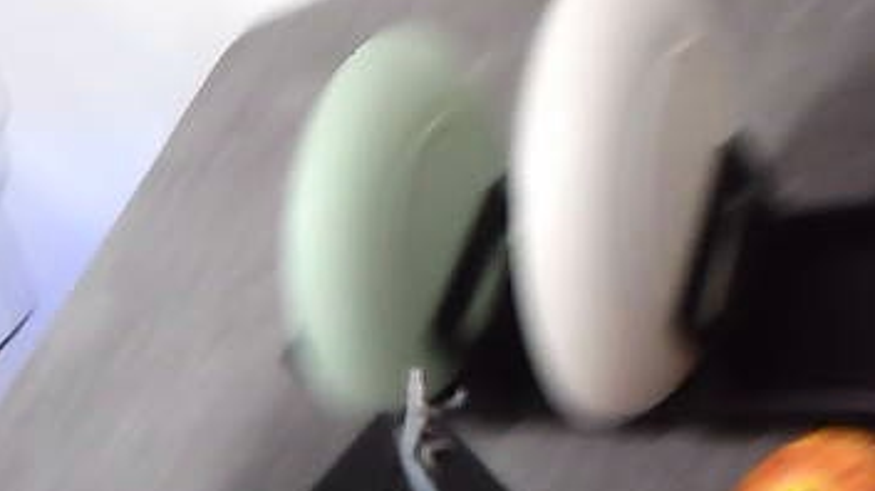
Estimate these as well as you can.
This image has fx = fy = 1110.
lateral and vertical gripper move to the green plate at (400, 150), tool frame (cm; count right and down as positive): (-0.4, 8.0)
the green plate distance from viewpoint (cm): 51.2
